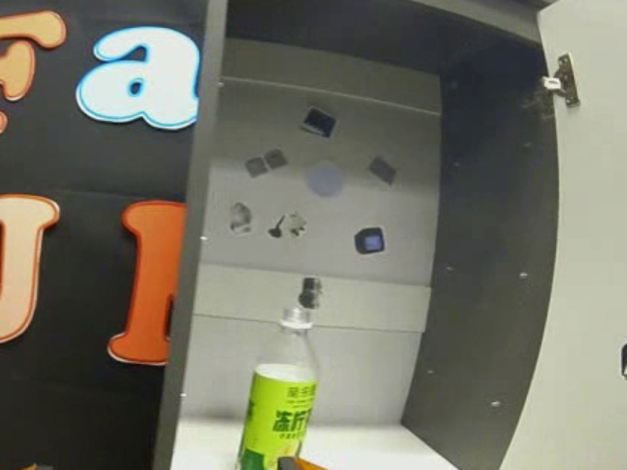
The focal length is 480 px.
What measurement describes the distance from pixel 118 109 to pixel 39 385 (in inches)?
23.28

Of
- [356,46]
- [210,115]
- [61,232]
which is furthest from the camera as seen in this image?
[61,232]

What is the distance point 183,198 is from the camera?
778 mm

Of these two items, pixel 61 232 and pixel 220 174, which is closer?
pixel 220 174

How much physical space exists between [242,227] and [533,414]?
18.02 inches

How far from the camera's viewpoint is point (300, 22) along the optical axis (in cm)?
55.8

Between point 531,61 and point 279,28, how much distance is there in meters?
0.337

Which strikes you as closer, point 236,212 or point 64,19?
point 236,212

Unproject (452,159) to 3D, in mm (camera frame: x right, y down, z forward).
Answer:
(214, -125, 681)

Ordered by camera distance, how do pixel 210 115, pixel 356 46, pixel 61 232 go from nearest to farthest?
1. pixel 210 115
2. pixel 356 46
3. pixel 61 232

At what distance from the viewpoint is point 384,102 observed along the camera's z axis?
0.712 metres

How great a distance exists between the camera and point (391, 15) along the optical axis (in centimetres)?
49.9

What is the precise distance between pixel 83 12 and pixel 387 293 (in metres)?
0.813

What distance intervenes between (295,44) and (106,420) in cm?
78.9

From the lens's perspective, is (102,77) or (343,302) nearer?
(343,302)

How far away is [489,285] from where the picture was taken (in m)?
0.559

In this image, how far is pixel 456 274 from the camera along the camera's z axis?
0.633 meters

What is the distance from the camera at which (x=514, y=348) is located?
0.485 m

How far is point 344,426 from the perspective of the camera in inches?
25.18

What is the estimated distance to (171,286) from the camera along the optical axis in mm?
755

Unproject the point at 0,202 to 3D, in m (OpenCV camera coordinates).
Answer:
(-0.532, -0.072, 0.680)

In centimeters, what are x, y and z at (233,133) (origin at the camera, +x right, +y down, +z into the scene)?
(-10.8, -16.5, 65.2)

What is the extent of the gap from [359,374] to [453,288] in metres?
0.194
